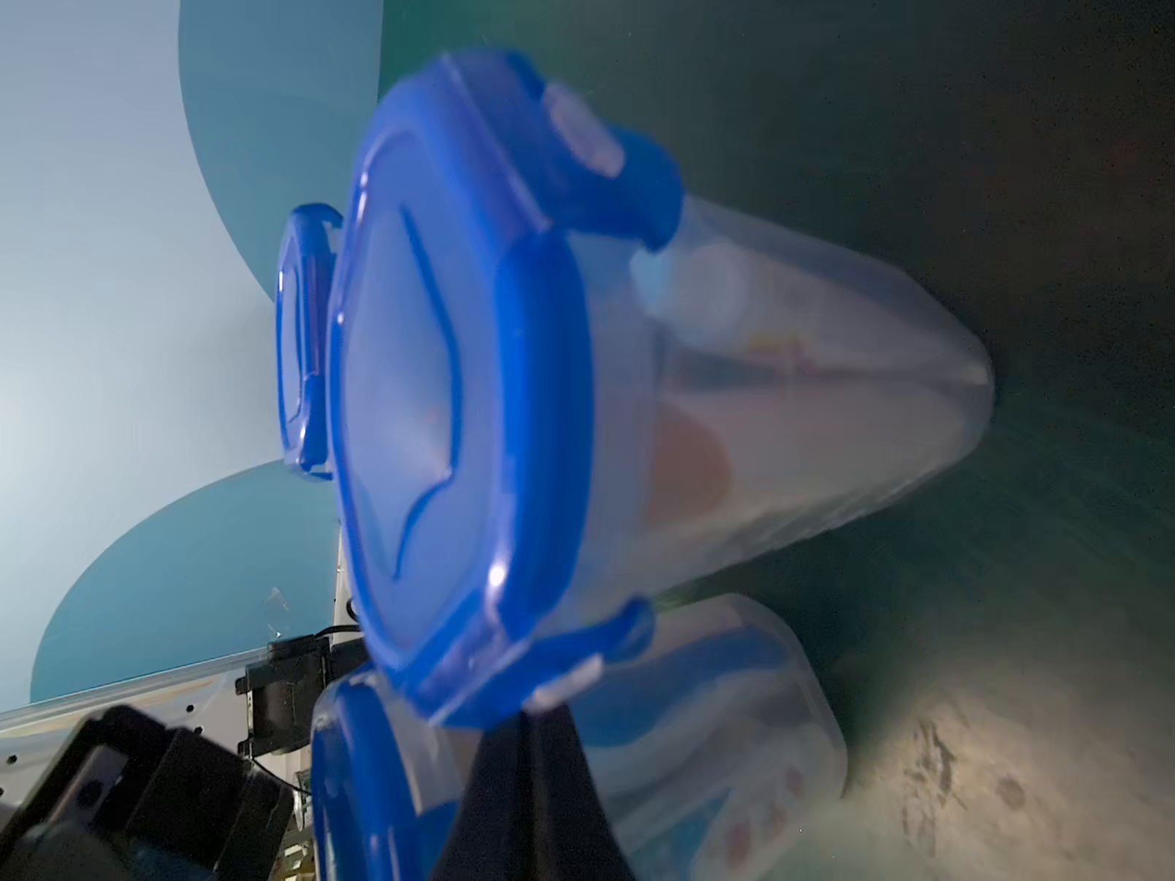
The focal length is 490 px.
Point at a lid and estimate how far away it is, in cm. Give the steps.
Pixel: (316, 215)
Opposite edges: (297, 469), (311, 204)
Size in pixels = sqrt((311 - 297)^2 + (469 - 204)^2) = 265 px
True size: about 8.5 cm
Depth = focal length * true size / size in pixels = 490 * 8.5 / 265 = 15.7 cm
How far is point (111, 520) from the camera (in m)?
0.65
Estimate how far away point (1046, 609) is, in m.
0.12
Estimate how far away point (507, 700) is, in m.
0.07
